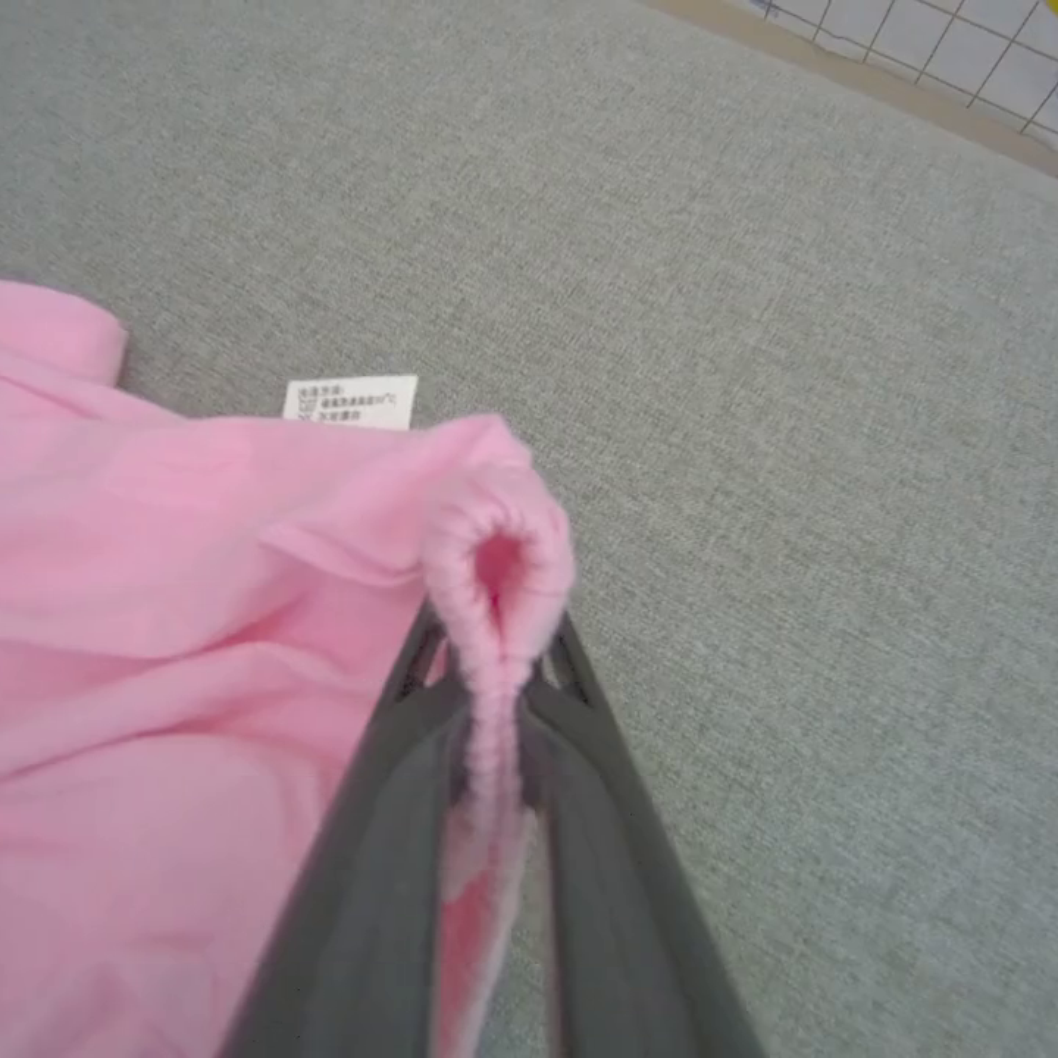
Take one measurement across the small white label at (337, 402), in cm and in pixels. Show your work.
Actual size ≈ 3.3 cm
Edge pixels: (284, 402), (413, 402)
Apparent size = 413 - 284 = 129 px
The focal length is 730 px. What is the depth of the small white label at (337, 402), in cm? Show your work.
Distance = focal length · actual size / apparent size = 730 · 3.3 / 129 = 18.7 cm
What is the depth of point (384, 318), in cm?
19.5
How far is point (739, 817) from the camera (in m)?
0.145
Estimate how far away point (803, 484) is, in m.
0.175
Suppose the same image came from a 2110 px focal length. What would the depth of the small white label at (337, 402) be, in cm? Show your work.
Distance = focal length · actual size / apparent size = 2110 · 3.3 / 129 = 54.0 cm
